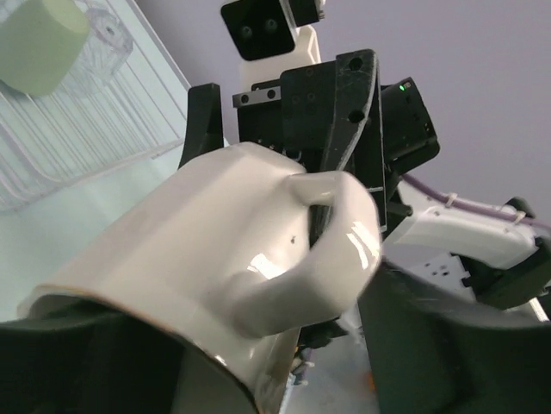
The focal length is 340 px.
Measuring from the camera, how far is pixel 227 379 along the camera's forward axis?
0.093 meters

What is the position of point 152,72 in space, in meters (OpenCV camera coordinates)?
(-0.249, -0.272, 0.662)

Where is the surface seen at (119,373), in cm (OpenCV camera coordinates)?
(-3.9, 4.0, 8.1)

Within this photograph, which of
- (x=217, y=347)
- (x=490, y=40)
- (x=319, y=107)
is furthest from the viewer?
(x=490, y=40)

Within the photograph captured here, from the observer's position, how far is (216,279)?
0.310 ft

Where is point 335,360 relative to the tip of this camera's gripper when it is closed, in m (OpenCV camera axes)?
(0.128, 0.318, 0.595)

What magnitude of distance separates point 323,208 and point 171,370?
8.0 centimetres

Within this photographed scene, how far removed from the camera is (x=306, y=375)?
0.639 m

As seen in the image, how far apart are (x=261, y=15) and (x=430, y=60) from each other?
0.562m

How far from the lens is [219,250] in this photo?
0.330 feet

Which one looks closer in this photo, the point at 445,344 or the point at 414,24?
the point at 445,344

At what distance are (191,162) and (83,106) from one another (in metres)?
0.445

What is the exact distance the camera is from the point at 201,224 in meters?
0.105

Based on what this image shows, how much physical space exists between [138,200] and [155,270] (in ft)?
1.450

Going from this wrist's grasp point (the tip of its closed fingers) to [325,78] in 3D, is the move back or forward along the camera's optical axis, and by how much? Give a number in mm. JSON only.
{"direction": "forward", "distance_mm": 56}

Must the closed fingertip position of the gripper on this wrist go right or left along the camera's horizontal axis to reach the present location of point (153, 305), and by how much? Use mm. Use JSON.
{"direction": "left", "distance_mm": 30}

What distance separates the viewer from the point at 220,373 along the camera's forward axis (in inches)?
3.39

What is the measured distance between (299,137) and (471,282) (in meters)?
0.365

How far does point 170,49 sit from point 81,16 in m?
0.456

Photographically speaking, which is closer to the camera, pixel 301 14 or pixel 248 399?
pixel 248 399

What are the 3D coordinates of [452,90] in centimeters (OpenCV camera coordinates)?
(34.4, -23.4, 65.9)

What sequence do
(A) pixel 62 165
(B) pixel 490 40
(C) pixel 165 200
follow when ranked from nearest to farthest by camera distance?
1. (C) pixel 165 200
2. (A) pixel 62 165
3. (B) pixel 490 40

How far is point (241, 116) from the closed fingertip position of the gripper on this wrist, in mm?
129

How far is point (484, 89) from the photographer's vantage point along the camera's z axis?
2.102 feet

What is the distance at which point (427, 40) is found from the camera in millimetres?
642

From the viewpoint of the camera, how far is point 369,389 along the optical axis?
0.818 metres

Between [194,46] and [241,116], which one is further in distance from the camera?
[194,46]
